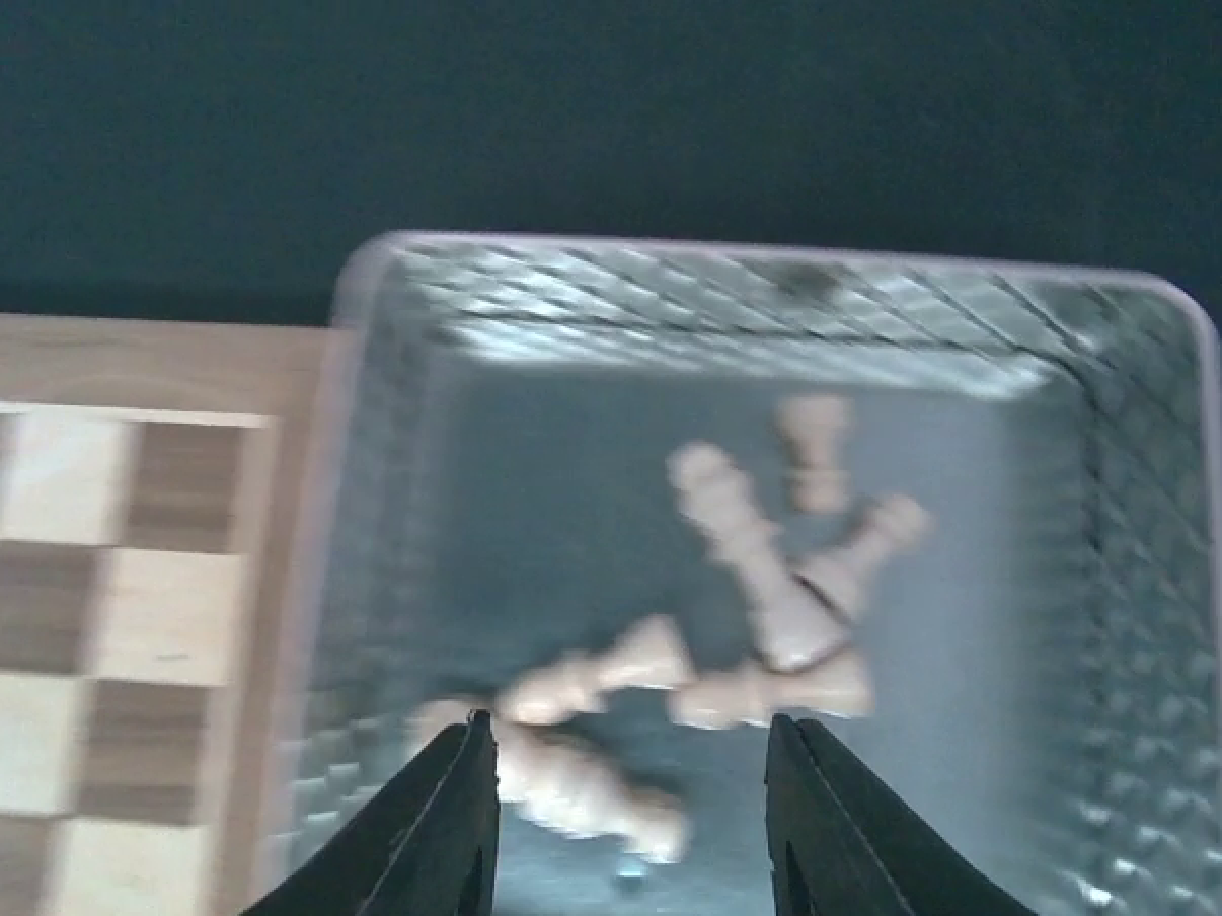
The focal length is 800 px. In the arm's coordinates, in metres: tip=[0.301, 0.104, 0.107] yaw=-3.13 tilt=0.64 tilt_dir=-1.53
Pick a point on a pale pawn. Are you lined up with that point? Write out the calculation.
Pale pawn: pixel (839, 572)
Going straight down, the gripper lands at: (639, 704)
Offset right in the picture ≈ 0.045 m
Offset up in the picture ≈ 0.029 m
Picture right, in the arm's axes = (cos(yaw), sin(yaw)) = (cos(-3.13), sin(-3.13)) = (-1.000, -0.012)
Picture up, in the arm's axes = (-sin(yaw), cos(yaw)) = (0.012, -1.000)
Move = offset right * picture right + offset up * picture up = 0.045 * (-1.000, -0.012) + 0.029 * (0.012, -1.000) = (-0.045, -0.030) m
Target = tip + move = (0.301, 0.104) + (-0.045, -0.030) = (0.256, 0.074) m
Length of the move = sqrt((-0.045)^2 + (-0.030)^2) = 0.054 m
Lined up (within 0.02 m)? 0.054 >= 0.02, so no
